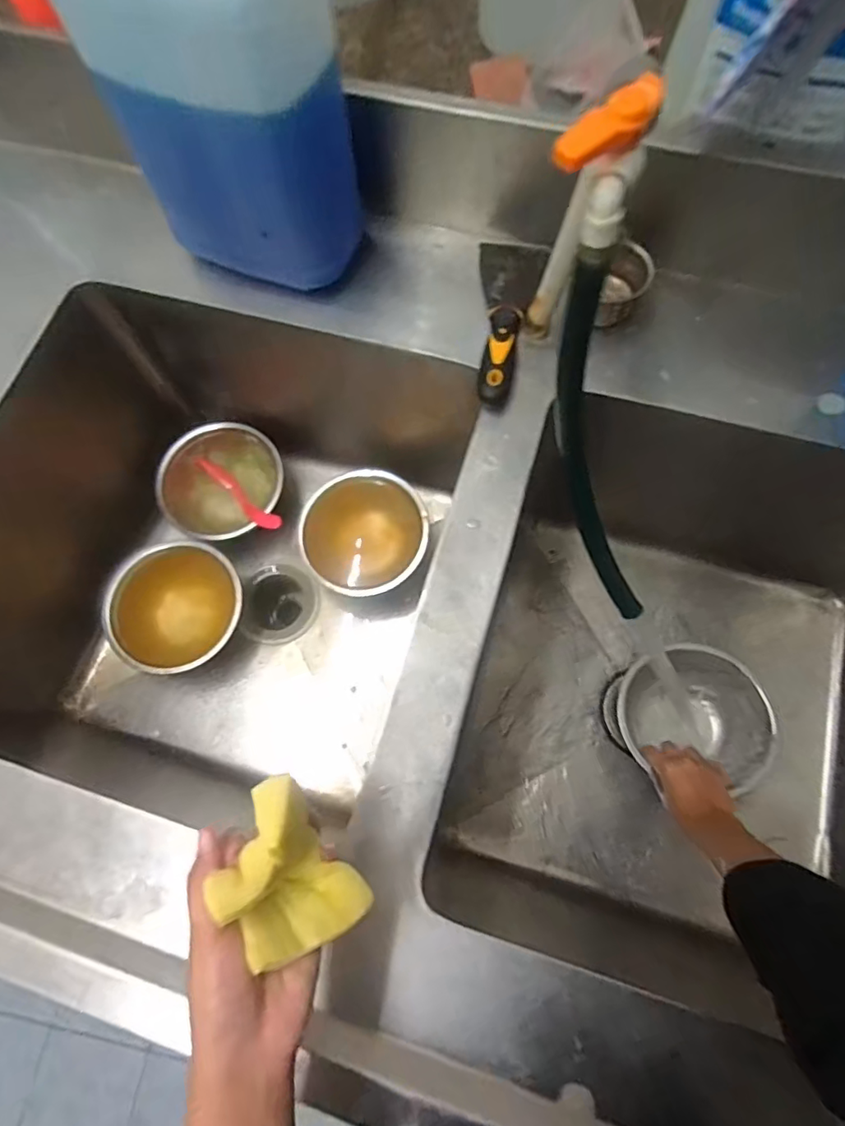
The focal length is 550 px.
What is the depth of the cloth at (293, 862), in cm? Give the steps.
Edges: (251, 790), (350, 930)
Physical span ≈ 8.8 cm
Span in pixels = √((350 − 251)² + (930 − 790)²) = 171 px
Distance from the camera = focal length × physical span / span in pixels = 550 × 8.8 / 171 = 28.3 cm
